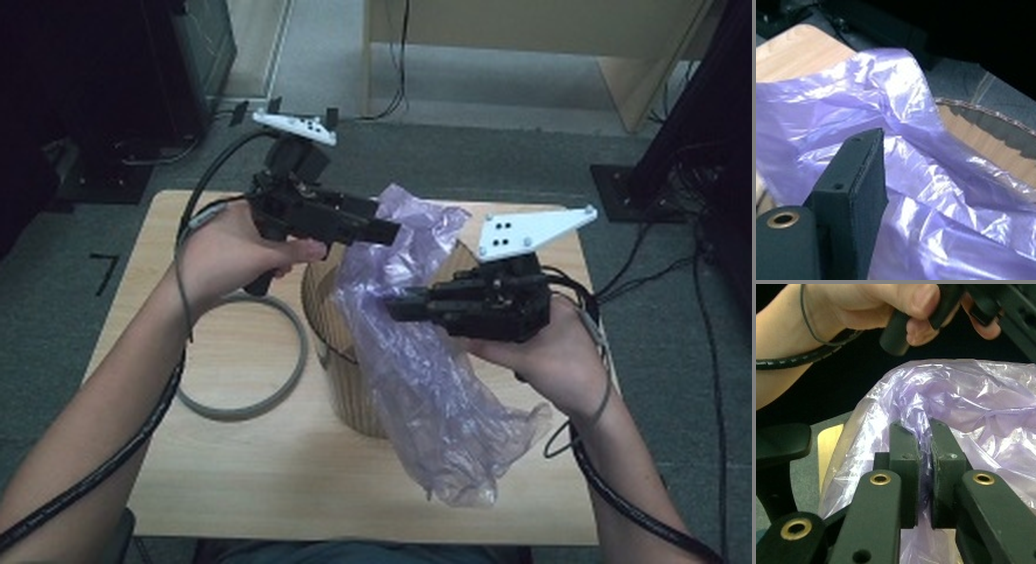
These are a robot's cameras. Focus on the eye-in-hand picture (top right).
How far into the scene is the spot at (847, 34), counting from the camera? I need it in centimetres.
166.4 centimetres
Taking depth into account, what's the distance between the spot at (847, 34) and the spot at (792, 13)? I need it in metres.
0.259 metres
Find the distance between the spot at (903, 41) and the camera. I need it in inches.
58.5 inches
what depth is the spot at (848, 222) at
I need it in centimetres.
7.6 centimetres
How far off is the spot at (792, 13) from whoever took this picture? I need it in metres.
1.650 metres
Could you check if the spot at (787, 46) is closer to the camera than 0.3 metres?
no
